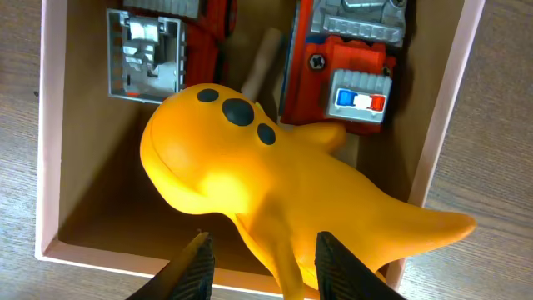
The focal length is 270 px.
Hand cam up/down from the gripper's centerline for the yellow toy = up
